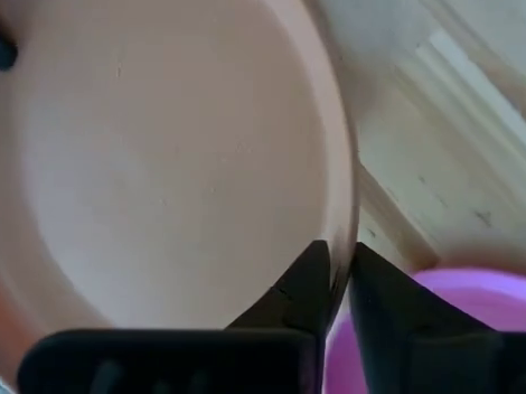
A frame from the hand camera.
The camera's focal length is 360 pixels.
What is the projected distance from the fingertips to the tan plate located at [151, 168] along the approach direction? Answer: about 32 mm
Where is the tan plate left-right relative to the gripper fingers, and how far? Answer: left by 68 mm
